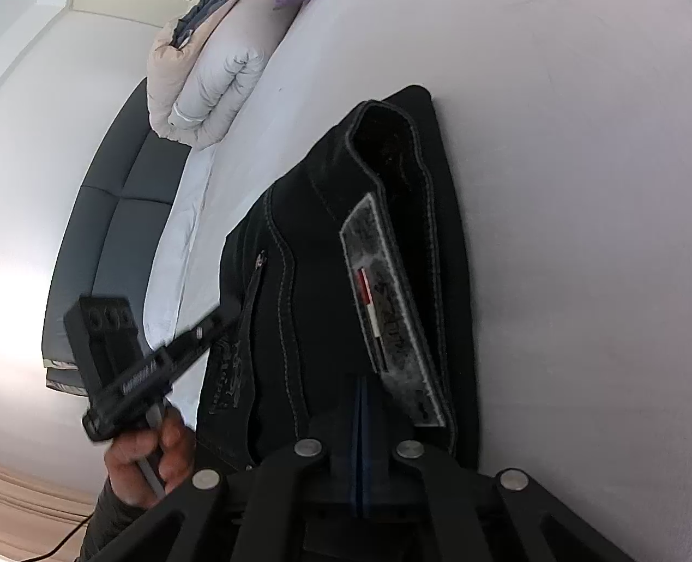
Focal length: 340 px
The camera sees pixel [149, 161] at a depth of 1.549 meters.
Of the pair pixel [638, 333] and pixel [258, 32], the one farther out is pixel [258, 32].
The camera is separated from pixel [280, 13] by 0.815 meters.
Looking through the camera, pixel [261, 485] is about 0.063 meters away.
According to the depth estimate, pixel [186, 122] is 1.101 meters from the camera.
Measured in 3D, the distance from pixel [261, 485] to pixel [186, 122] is 1.369 meters.
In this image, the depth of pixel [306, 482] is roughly 0.070 meters.
